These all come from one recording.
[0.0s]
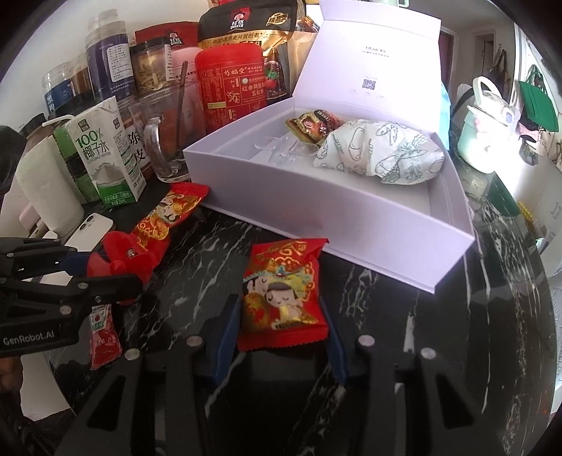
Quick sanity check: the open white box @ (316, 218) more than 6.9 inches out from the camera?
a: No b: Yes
a: No
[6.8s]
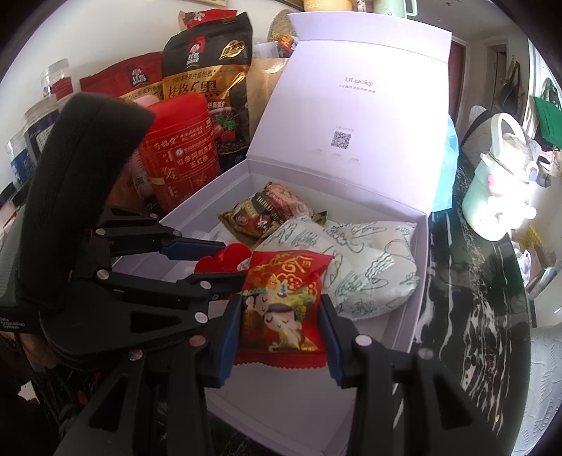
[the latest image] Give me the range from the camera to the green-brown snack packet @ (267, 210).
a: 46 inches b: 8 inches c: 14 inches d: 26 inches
b: 8 inches
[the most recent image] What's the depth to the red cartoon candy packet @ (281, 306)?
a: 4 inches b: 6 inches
a: 4 inches
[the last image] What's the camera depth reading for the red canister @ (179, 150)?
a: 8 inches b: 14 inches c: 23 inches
a: 8 inches
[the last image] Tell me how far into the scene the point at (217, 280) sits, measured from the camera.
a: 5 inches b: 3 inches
a: 5 inches
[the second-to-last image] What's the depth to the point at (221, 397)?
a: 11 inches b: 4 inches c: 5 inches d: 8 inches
b: 4 inches
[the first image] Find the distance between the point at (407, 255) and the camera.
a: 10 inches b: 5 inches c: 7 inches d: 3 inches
b: 5 inches
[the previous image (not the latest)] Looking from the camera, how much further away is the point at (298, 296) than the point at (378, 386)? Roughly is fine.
2 inches
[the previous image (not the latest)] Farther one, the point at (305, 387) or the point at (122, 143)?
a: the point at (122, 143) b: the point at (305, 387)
a: the point at (122, 143)
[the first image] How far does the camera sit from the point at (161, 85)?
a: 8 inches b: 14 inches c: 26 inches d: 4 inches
a: 8 inches
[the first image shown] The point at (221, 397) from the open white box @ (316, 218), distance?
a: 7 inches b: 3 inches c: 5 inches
c: 5 inches
